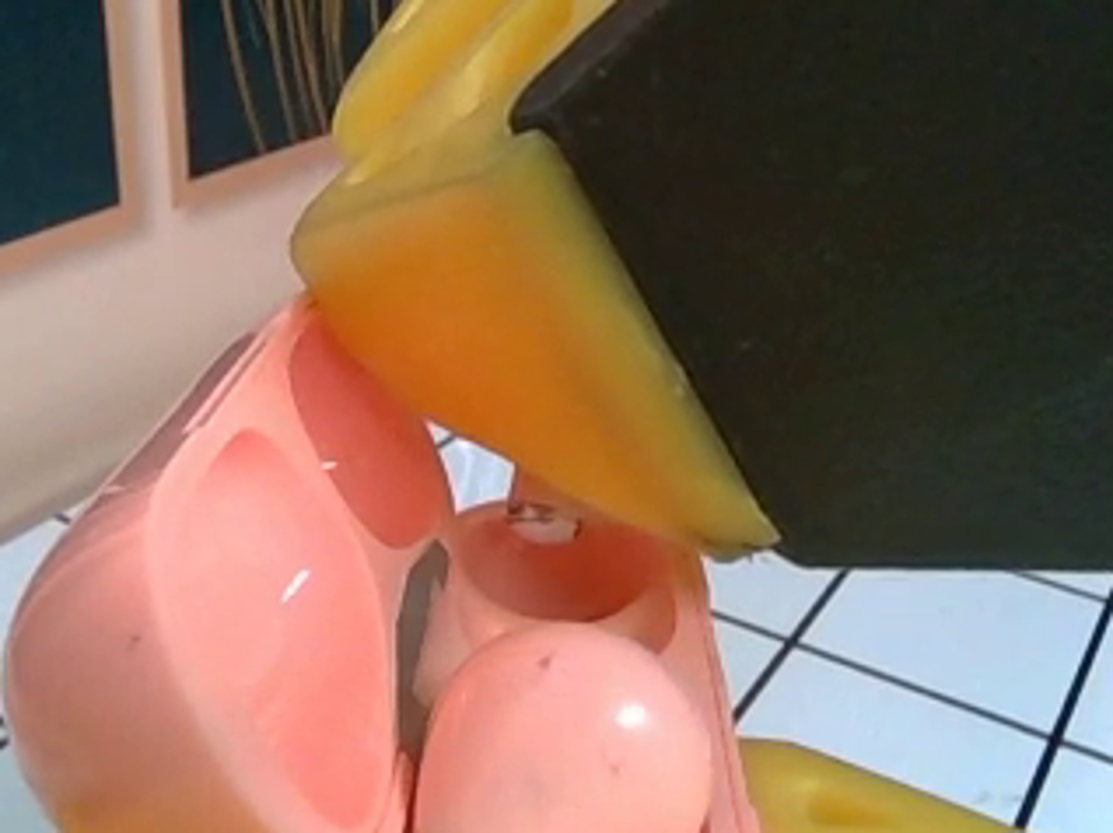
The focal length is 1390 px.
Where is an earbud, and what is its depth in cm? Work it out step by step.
Pixel: (565, 775)
Opposite edges: (414, 803), (708, 803)
Apparent size = 708 - 414 = 294 px
Real size: about 1.6 cm
Depth = focal length * real size / apparent size = 1390 * 1.6 / 294 = 7.6 cm
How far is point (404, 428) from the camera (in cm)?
9.4
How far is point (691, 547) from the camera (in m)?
0.086
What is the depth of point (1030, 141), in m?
0.065
